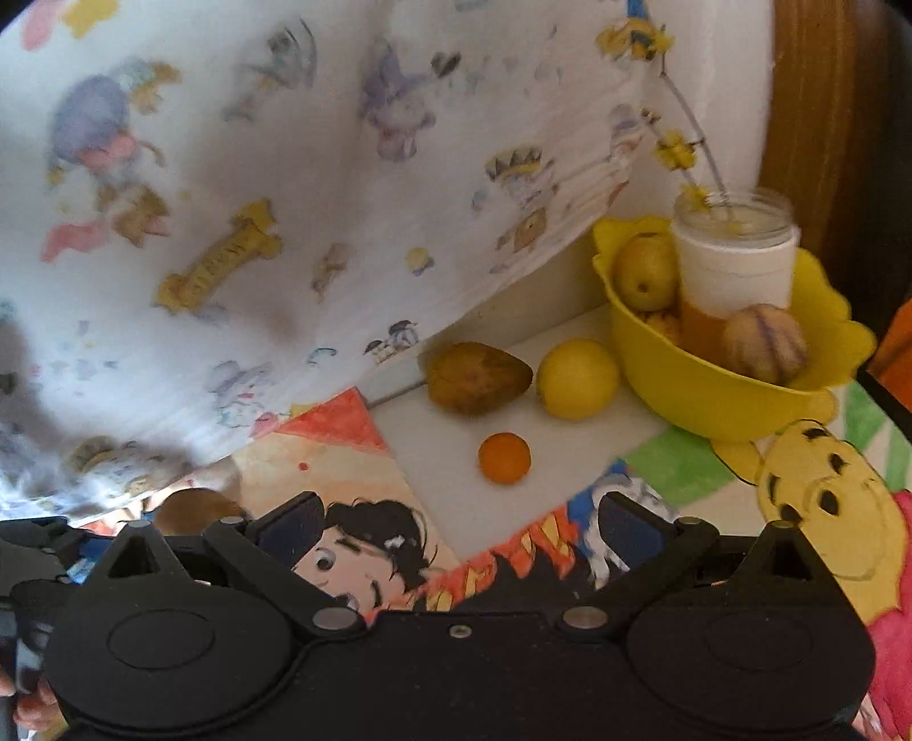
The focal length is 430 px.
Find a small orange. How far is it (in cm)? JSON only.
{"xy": [505, 456], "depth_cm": 26.4}
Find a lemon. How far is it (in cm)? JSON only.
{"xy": [577, 377], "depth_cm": 27.4}
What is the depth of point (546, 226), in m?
0.262
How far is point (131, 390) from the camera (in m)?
0.178
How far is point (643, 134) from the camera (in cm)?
24.2
